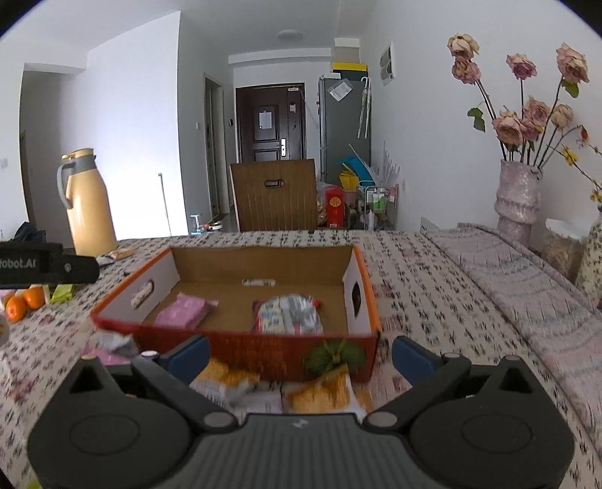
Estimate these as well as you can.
Now determine: point (x=476, y=358) or point (x=174, y=107), which is farther from the camera?
Answer:
Point (x=174, y=107).
How far does the pink snack packet @ (x=186, y=310) lie from the point of view of this shot? (in mm)
Answer:
About 362 millimetres.
depth of point (x=181, y=55)
(in mm)
Answer:
About 2080 millimetres.
Looking at this photo, what's the depth of point (x=415, y=168)? (in mm)
Answer:
About 1584 millimetres.
Could you check which is nearer to the camera, the red-and-silver snack bag @ (x=288, y=313) or point (x=246, y=235)?
Answer:
The red-and-silver snack bag @ (x=288, y=313).
Depth to point (x=177, y=155), please. (in mm)
Answer:
About 2466 millimetres.
